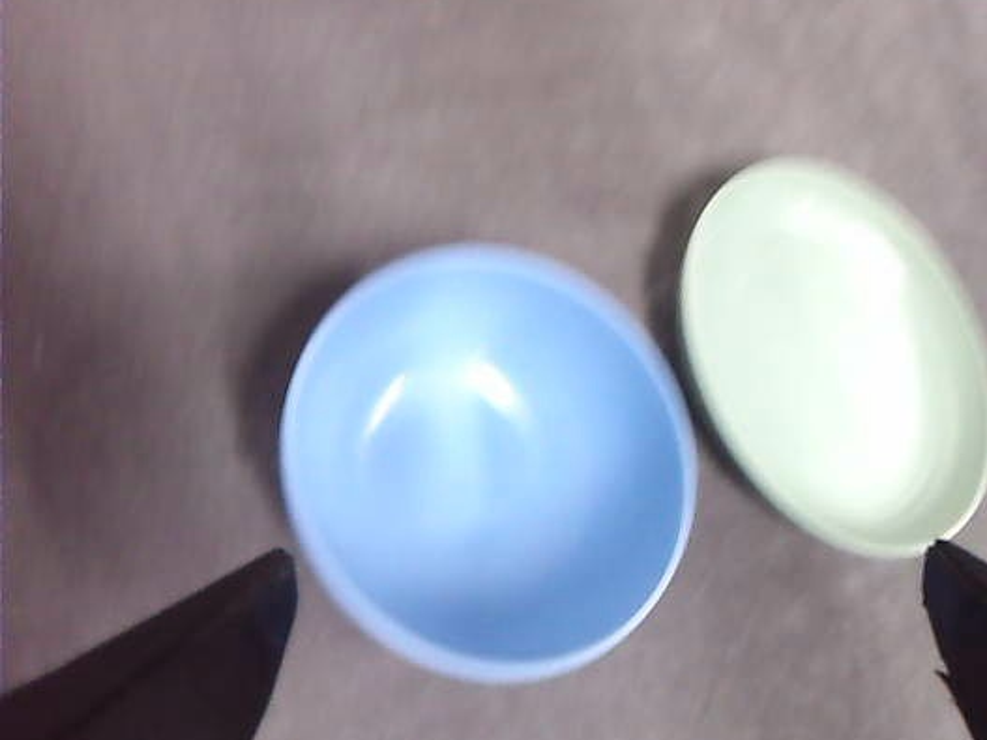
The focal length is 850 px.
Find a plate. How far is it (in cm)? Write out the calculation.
Pixel: (839, 355)
Opposite edges: (723, 186), (954, 532)
Apparent size = sqrt((954 - 723)**2 + (532 - 186)**2) = 416 px
Actual size ~ 19.5 cm
Distance = focal length * actual size / apparent size = 850 * 19.5 / 416 = 39.8 cm
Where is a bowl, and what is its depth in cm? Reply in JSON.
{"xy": [486, 458], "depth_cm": 31.3}
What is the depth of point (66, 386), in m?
0.256
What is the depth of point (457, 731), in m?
0.284
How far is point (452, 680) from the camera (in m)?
0.290
